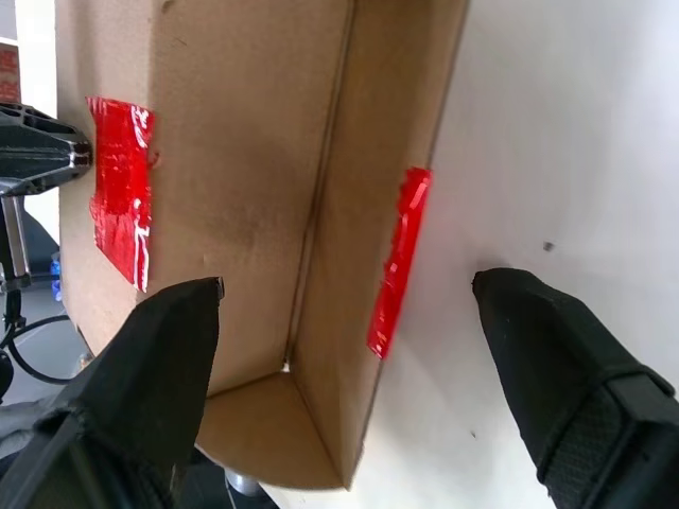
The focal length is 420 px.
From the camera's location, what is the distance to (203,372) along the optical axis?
0.085 metres

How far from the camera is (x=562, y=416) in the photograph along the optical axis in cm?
6.5

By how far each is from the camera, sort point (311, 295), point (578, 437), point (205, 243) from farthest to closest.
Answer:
point (311, 295)
point (205, 243)
point (578, 437)

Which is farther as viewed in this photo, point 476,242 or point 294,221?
point 294,221

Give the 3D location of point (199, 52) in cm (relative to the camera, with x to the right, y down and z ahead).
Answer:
(-3.1, -4.5, 9.5)

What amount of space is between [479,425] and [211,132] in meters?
0.104

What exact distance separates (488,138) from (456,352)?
56 millimetres

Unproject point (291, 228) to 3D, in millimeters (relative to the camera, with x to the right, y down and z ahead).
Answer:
(-14, -8, 141)

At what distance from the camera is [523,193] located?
0.322ft

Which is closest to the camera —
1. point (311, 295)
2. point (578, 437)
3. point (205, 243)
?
point (578, 437)

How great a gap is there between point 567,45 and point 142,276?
11.3 centimetres

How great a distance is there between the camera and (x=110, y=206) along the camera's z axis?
0.116m

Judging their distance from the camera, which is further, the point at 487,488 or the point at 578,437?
the point at 487,488

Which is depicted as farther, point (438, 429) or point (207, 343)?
point (438, 429)

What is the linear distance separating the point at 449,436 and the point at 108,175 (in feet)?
0.398

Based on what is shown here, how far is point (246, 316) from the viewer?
0.143m

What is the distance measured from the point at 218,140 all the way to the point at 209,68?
1.7 cm

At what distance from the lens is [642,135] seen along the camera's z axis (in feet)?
0.268

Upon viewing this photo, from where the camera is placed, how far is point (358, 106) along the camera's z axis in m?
0.119

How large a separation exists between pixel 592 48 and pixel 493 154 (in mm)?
28

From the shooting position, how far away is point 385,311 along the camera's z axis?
4.56 inches

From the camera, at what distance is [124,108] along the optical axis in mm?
102

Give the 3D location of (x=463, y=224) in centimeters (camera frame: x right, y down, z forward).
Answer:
(3.3, -0.7, 10.6)
